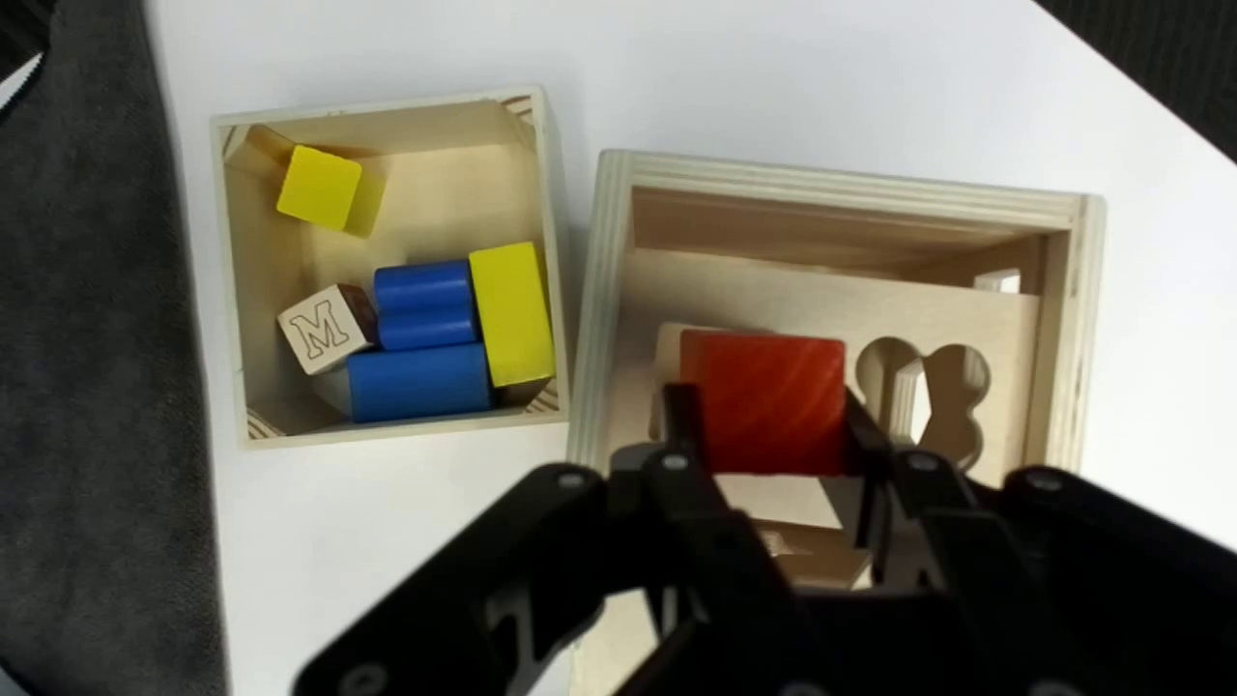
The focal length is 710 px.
(1) Grasp planning: width of the red block (mm)? Tell me briefly.
Solution: Probably around 31 mm.
(2) Distance of the shallow wooden tray at [386, 110] relative to the red block at [774, 386] (mm)? Tell me briefly.
Solution: approx 206 mm
(3) How far away does the red block sit from the point where this was shot (mm)? Answer in a sentence.
Solution: It's roughly 150 mm from the lens.
